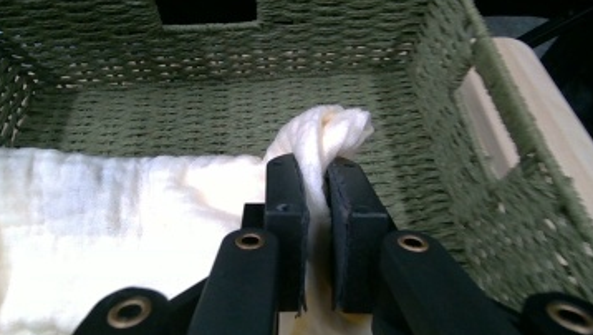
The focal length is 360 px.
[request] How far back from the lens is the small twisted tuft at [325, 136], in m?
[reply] 0.106m
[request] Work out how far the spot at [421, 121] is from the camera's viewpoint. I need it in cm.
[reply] 33.7cm
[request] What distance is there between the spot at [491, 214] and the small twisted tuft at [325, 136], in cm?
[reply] 17.7cm
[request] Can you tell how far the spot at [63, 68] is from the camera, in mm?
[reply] 316mm
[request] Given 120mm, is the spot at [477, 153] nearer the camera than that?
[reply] nope
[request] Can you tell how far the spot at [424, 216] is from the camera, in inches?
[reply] 11.4in
